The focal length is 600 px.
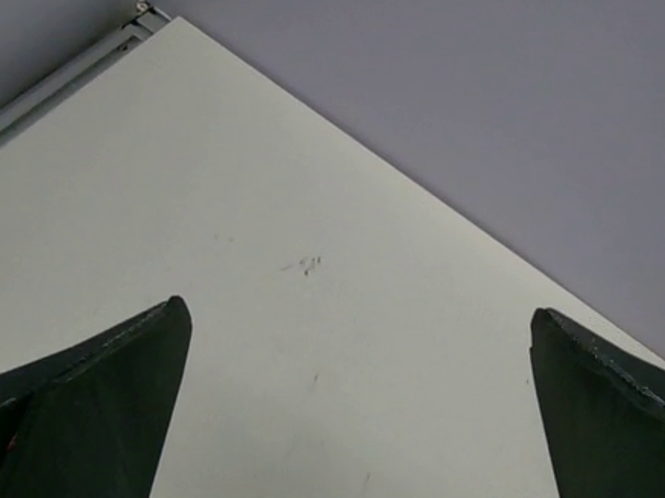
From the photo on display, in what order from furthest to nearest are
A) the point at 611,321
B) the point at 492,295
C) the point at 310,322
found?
the point at 611,321 → the point at 492,295 → the point at 310,322

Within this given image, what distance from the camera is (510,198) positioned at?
2.023 ft

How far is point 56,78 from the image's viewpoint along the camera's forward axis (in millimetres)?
545

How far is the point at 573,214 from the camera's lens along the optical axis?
599 mm

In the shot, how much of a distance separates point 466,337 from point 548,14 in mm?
300

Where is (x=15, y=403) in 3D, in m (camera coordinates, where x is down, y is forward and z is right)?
(0.022, 0.088, -0.045)

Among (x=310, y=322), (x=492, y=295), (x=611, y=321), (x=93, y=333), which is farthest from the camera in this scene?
(x=611, y=321)

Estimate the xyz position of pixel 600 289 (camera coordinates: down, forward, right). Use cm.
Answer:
(4.6, 65.2, 30.5)

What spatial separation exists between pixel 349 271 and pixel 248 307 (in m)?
0.11

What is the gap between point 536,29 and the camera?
0.49 meters

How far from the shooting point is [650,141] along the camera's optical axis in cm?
51.5

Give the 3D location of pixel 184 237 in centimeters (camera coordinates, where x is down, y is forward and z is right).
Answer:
(-0.9, 49.8, -12.0)

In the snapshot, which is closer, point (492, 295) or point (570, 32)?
point (570, 32)

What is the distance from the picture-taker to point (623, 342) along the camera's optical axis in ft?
2.20

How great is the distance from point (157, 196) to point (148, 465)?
0.40 m

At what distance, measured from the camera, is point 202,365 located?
450mm

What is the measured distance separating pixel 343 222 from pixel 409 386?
0.17 m

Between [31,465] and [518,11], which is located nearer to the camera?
[31,465]

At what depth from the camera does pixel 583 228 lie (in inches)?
23.85

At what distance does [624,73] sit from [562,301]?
0.27m

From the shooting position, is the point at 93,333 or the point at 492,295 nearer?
the point at 93,333

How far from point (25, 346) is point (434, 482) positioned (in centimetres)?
32.1

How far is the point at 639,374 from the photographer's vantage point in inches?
3.77
